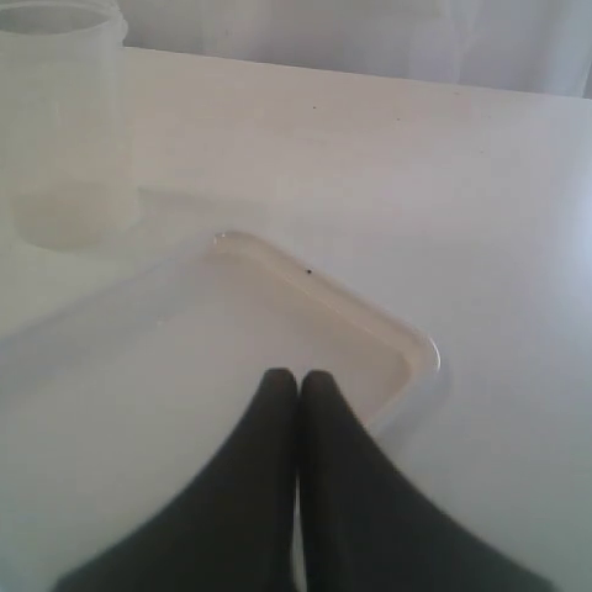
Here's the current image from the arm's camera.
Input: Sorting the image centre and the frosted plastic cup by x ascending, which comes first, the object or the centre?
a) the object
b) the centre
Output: a
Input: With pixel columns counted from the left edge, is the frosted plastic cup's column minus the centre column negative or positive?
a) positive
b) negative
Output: b
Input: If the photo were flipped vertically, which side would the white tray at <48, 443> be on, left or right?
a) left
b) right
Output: a
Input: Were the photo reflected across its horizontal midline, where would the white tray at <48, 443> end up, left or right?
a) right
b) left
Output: b
